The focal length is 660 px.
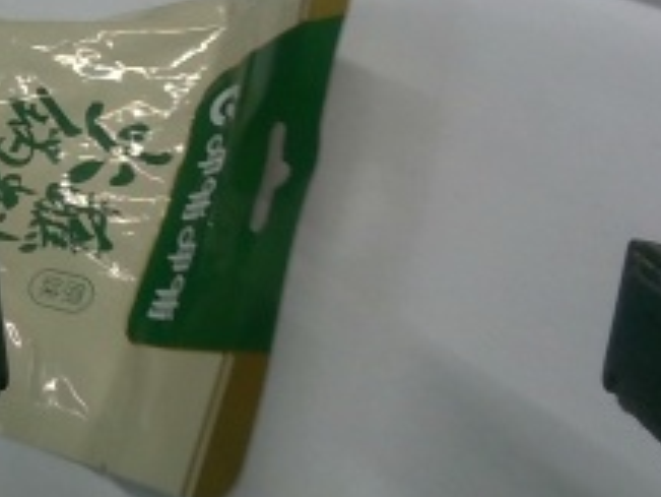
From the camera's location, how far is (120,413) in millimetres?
138

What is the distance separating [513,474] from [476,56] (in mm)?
103

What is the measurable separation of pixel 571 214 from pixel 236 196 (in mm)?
75

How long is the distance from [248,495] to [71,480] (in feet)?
0.129

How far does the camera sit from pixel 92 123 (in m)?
0.170

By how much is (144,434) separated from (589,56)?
13.9 centimetres

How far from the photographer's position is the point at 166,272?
150mm

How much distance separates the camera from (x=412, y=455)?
0.445ft

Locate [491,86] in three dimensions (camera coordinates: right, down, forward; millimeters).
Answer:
(40, -41, 172)

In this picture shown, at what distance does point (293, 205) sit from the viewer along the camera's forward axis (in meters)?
0.135

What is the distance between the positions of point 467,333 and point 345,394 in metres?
0.029

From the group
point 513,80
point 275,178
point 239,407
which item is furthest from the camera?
point 513,80

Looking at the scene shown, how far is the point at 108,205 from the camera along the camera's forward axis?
16.0 centimetres

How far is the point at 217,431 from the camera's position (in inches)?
4.57

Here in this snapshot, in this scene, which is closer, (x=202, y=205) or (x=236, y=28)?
(x=202, y=205)

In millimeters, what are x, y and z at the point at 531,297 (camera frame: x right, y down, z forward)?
(42, 10, 148)

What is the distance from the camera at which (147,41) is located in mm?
179

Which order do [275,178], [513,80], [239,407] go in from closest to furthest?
[239,407], [275,178], [513,80]

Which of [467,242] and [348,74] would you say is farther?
[348,74]

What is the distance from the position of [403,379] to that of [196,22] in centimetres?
11.3

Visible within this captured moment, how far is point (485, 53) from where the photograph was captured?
177 mm

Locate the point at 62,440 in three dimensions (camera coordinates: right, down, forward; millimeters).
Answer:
(-59, 43, 141)

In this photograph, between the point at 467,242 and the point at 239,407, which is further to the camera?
the point at 467,242
